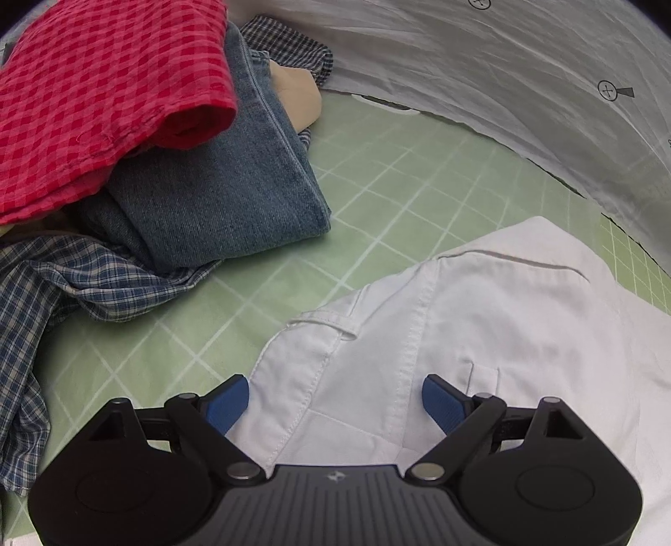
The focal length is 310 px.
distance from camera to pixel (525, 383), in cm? 13 centimeters.
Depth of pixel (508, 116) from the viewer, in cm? 31 centimeters.
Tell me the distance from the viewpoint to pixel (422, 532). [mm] 43 millimeters.
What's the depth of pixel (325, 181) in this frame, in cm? 25 centimeters.
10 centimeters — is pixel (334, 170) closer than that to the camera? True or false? False.
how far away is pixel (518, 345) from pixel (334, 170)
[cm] 21 centimeters.
